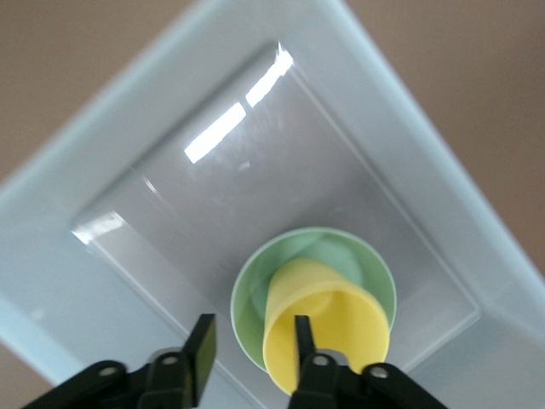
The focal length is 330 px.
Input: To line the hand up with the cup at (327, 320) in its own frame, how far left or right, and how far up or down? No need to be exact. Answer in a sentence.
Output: In the gripper's frame, pointing the fingers straight at the cup at (327, 320) calls for a shift of 5 centimetres right and 4 centimetres down.
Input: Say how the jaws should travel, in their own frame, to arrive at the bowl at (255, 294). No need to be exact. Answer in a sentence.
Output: Measured from the fingertips in the gripper's frame, the bowl at (255, 294) lies 1 centimetre left, 2 centimetres down and 12 centimetres forward.
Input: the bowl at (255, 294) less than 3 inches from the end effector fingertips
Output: No.
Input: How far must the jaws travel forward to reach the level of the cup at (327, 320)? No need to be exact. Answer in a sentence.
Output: Moving straight along its axis, the tool tip reaches the level of the cup at (327, 320) after 10 centimetres.
